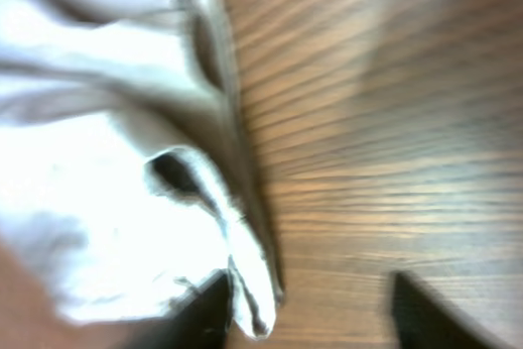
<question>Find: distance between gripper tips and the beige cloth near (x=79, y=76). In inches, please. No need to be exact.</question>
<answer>Approximately 9 in</answer>
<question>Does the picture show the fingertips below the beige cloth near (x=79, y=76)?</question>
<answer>Yes</answer>
